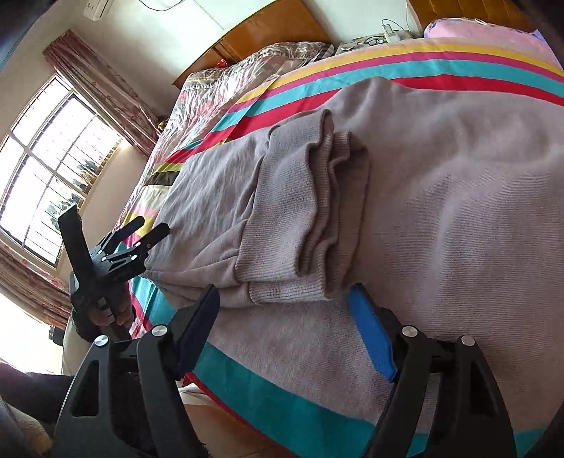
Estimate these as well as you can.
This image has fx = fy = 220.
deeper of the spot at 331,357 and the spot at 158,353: spot at 331,357
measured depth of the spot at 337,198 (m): 0.15
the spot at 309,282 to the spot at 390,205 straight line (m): 0.08
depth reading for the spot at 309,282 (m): 0.12
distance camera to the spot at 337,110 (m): 0.20
